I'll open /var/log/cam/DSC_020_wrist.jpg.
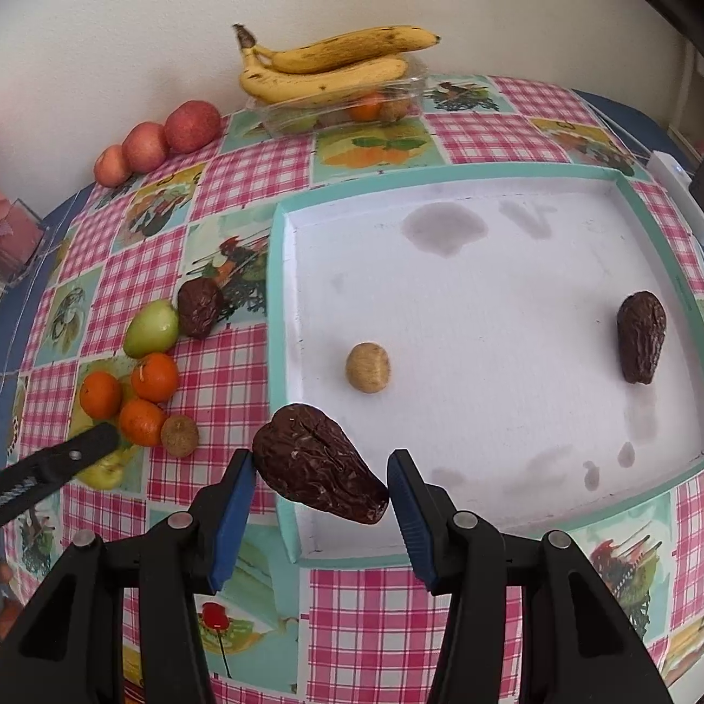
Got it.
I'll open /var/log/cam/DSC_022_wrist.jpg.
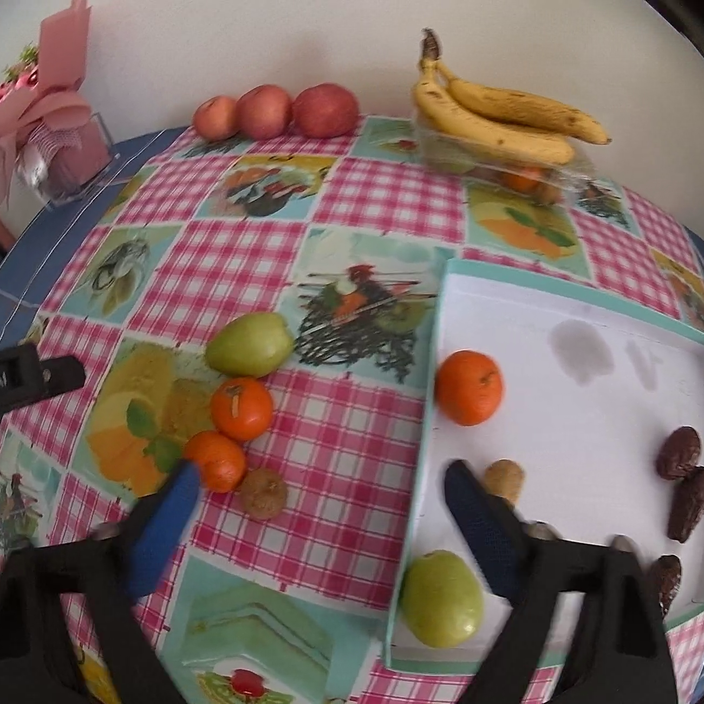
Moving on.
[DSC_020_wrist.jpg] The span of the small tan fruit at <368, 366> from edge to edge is 2.4 cm.
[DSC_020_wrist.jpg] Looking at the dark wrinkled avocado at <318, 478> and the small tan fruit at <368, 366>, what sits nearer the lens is the dark wrinkled avocado.
